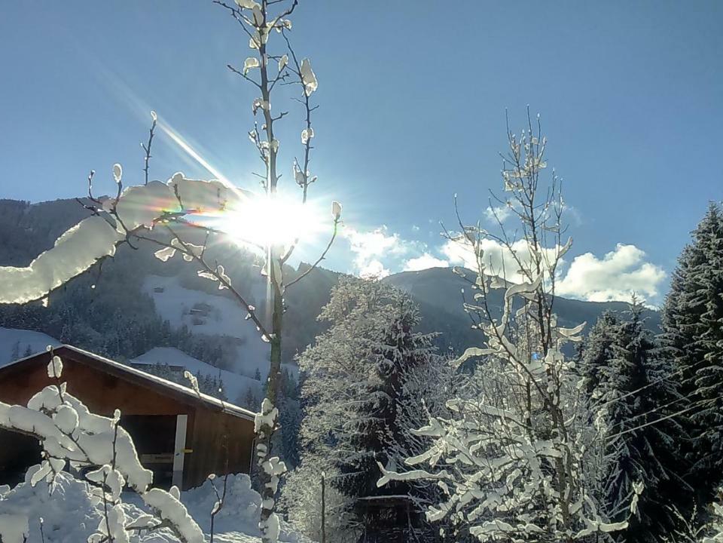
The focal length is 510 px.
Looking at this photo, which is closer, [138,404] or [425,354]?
[138,404]

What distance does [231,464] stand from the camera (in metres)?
13.0

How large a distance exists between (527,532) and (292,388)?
259 feet

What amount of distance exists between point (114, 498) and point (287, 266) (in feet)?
3.33

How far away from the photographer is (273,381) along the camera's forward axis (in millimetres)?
1948

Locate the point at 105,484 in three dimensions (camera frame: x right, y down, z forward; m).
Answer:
(-0.79, 0.66, 1.67)

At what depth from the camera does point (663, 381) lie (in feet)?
52.8

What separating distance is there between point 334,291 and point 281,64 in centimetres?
2070

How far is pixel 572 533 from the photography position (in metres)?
2.98

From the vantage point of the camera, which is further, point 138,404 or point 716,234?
point 716,234

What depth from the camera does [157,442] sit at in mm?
15535

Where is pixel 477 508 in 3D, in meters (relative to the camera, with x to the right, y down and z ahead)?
(0.71, 1.43, 3.05)

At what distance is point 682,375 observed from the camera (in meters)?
17.9

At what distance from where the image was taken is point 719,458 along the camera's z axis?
1504 centimetres

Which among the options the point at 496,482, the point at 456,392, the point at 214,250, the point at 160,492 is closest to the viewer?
the point at 160,492

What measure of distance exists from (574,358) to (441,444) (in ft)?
4.54

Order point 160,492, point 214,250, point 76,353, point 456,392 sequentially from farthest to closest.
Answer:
1. point 456,392
2. point 76,353
3. point 214,250
4. point 160,492

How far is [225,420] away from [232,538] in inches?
206

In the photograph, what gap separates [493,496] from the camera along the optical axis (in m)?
3.10

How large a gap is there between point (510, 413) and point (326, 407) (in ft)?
54.4

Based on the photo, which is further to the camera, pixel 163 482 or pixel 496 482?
pixel 163 482

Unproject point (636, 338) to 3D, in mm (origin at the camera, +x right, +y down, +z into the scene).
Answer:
(9338, 2268, 16712)

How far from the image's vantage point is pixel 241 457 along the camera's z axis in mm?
13467
